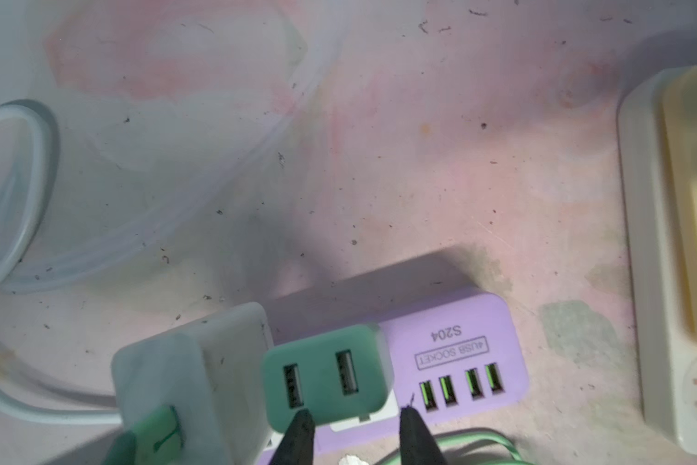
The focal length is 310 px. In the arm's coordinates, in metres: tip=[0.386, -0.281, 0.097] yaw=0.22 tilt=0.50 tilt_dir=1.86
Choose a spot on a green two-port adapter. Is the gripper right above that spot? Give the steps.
Green two-port adapter: pixel (326, 376)
Where the gripper would land: (357, 399)
Offset right in the picture ≈ -0.011 m
Offset up in the picture ≈ 0.007 m
Picture right, in the arm's axes = (cos(yaw), sin(yaw)) = (cos(0.22), sin(0.22)) = (0.976, 0.218)
Picture up, in the arm's axes = (-sin(yaw), cos(yaw)) = (-0.218, 0.976)
Move = offset right · picture right + offset up · picture up = -0.011 · (0.976, 0.218) + 0.007 · (-0.218, 0.976) = (-0.012, 0.004) m
Goal = tip + move = (0.386, -0.281) + (-0.012, 0.004) = (0.374, -0.277) m
Distance to move = √((-0.012)² + 0.004²) = 0.013 m
Lined up (within 0.02 m)? 0.013 < 0.02, so yes
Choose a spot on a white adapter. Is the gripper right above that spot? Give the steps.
White adapter: pixel (197, 387)
Where the gripper would land: (357, 399)
Offset right in the picture ≈ -0.050 m
Offset up in the picture ≈ 0.007 m
Picture right, in the arm's axes = (cos(yaw), sin(yaw)) = (cos(0.22), sin(0.22)) = (0.976, 0.218)
Picture up, in the arm's axes = (-sin(yaw), cos(yaw)) = (-0.218, 0.976)
Move = offset right · picture right + offset up · picture up = -0.050 · (0.976, 0.218) + 0.007 · (-0.218, 0.976) = (-0.050, -0.004) m
Goal = tip + move = (0.386, -0.281) + (-0.050, -0.004) = (0.336, -0.285) m
Distance to move = √((-0.050)² + (-0.004)²) = 0.050 m
Lined up (within 0.02 m)? 0.050 ≥ 0.02, so no
